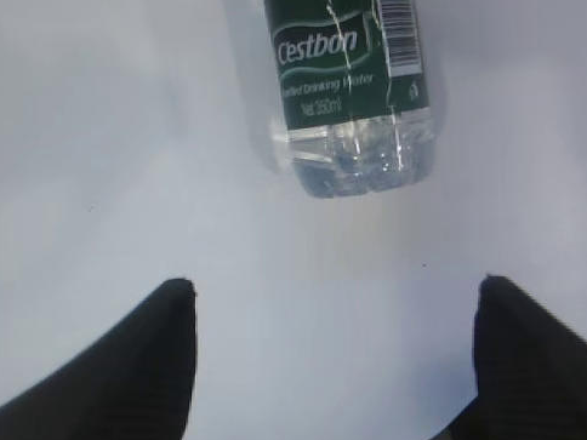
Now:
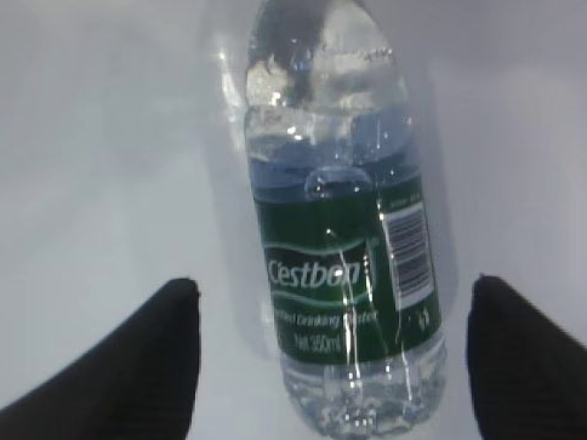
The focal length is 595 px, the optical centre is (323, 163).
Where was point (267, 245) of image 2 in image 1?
[275, 33]
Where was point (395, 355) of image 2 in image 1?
[387, 115]
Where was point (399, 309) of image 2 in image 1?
[390, 76]
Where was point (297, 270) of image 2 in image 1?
[303, 44]
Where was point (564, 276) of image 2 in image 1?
[540, 97]
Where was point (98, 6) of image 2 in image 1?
out of view
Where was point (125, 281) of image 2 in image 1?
[152, 98]
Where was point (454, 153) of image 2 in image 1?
out of view
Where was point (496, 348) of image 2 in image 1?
on the gripper
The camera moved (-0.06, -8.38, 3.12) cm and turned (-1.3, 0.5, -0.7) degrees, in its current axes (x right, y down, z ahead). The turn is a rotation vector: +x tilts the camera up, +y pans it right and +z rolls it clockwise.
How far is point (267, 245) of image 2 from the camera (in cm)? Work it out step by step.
Same point in image 1: (275, 33)
Lens distortion: small
Corrected for the turn = (275, 33) rotated by (1.3, -0.5, 0.7) degrees = (271, 18)
Disparity in y = 18 - 245 = -227 px
Pixels from centre = 18 - 163 = -145 px
Depth = (focal length * move down - pixels from centre * move ahead) / disparity = (595 * (-8.38) - (-145) * 3.12) / (-227) = (-4986.1 - (-452.4)) / (-227) = -4533.7 / (-227) = 20.0 cm
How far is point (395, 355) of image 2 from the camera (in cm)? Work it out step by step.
Same point in image 1: (387, 115)
Lens distortion: small
Corrected for the turn = (387, 115) rotated by (1.3, -0.5, 0.7) degrees = (383, 102)
Disparity in y = 102 - 355 = -253 px
Pixels from centre = 102 - 163 = -61 px
Depth = (focal length * move down - pixels from centre * move ahead) / disparity = (595 * (-8.38) - (-61) * 3.12) / (-253) = (-4986.1 - (-190.32)) / (-253) = -4795.78 / (-253) = 19.0 cm
